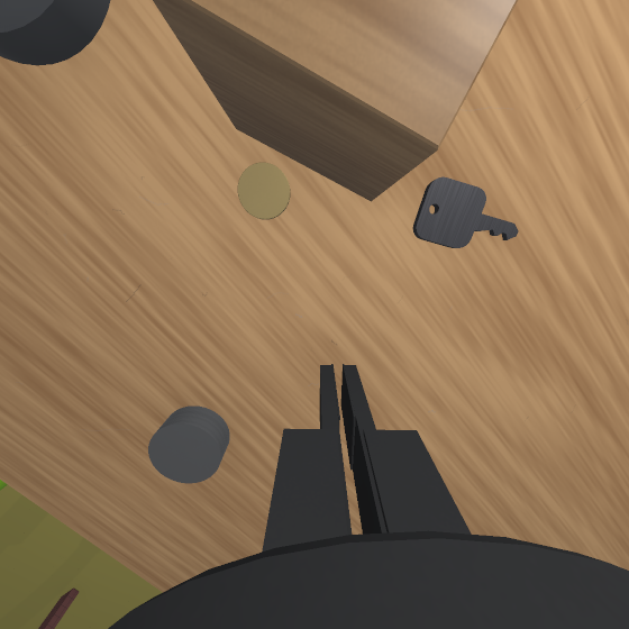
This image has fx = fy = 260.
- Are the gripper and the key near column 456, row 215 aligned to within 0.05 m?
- no
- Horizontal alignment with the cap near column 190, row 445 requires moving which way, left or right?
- Left, I think.
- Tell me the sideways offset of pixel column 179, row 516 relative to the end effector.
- Around 9.0 cm to the left.
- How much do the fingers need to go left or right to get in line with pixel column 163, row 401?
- 8.8 cm to the left.
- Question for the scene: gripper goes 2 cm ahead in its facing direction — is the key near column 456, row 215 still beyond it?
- no
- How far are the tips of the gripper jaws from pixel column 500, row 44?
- My estimate: 14.7 cm.
